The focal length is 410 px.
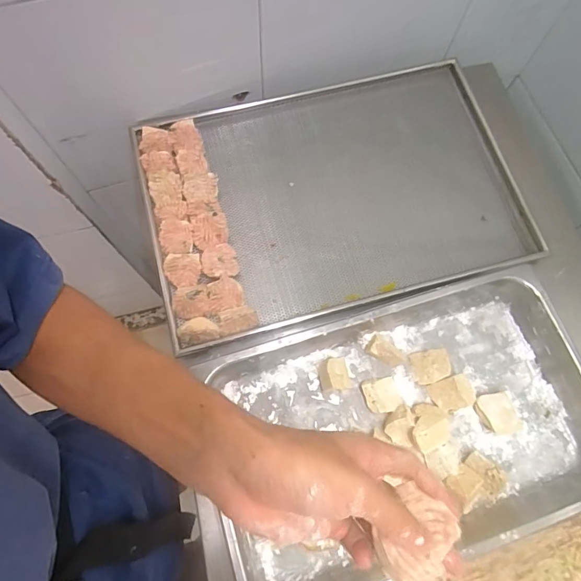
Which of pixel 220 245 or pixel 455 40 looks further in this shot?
pixel 455 40

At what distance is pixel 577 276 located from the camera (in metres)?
0.728

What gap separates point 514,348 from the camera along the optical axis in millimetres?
671

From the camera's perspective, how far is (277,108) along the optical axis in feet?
2.485

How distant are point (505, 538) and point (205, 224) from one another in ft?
1.924

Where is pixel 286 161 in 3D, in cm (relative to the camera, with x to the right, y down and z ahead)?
(-0.8, -23.3, 74.9)

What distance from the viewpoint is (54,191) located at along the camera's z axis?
0.731 meters

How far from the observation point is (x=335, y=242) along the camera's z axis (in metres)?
0.686

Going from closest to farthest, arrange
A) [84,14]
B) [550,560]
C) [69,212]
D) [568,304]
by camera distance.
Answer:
[550,560]
[84,14]
[568,304]
[69,212]

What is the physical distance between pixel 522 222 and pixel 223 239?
52.3 cm

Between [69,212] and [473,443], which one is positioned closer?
[473,443]

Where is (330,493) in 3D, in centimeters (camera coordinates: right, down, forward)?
(2.3, 11.4, 23.3)

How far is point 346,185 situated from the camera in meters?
0.723

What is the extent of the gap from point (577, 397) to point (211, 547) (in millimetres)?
659

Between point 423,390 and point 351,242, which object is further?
point 351,242

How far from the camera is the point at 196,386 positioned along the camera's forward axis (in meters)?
0.281

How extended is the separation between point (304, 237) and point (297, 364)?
0.706ft

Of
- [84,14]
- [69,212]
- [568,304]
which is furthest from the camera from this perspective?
[69,212]

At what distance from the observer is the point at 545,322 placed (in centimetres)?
61.1

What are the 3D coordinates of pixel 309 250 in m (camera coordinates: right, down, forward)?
(0.031, -0.067, 0.685)

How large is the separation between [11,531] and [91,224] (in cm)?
72.0

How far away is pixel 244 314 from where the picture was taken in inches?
23.56

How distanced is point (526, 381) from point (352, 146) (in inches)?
19.15
